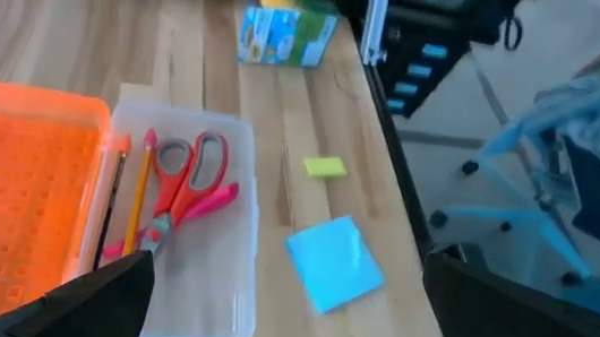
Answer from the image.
(1) Swinging the camera left or right would put the red-handled scissors closer to the centre of view. Which is it?
Solution: left
(2) For the quickest grab of the red-handled scissors, should the gripper parked at the left or right edge of the picture be used?
Solution: left
